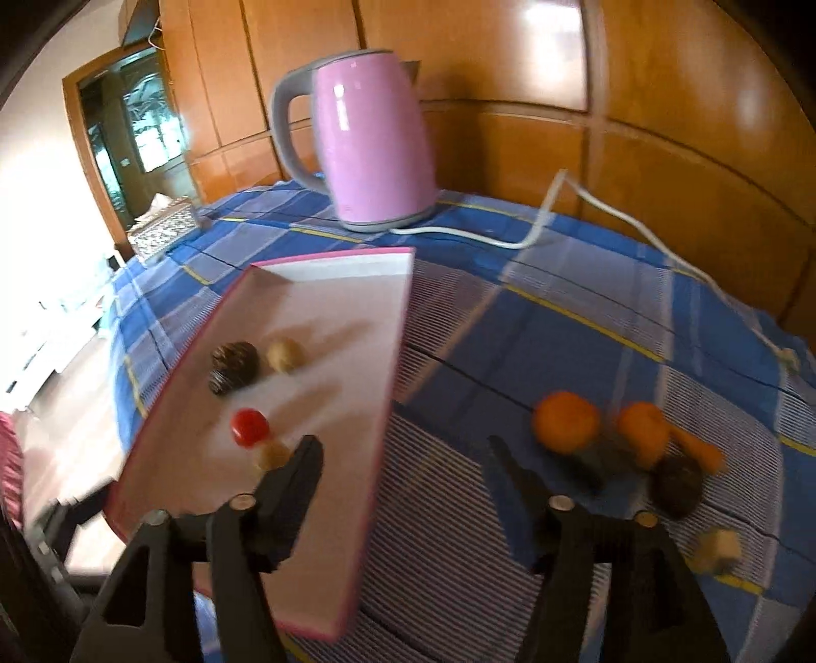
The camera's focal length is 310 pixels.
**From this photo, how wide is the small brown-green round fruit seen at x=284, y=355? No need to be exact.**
About 3 cm.

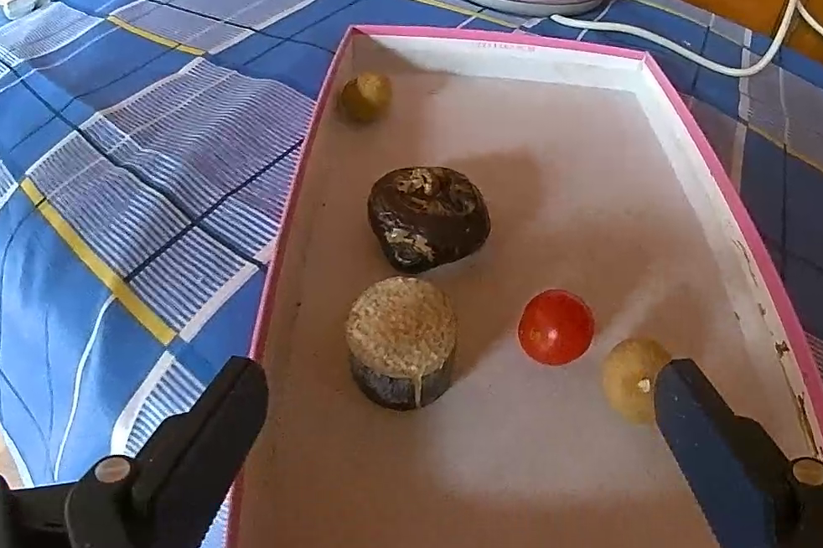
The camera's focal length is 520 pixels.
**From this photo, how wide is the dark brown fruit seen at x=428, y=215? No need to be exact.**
About 4 cm.

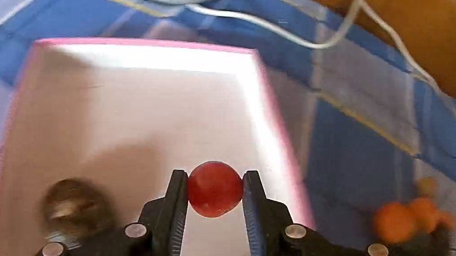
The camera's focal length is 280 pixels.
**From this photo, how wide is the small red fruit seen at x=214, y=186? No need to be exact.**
About 2 cm.

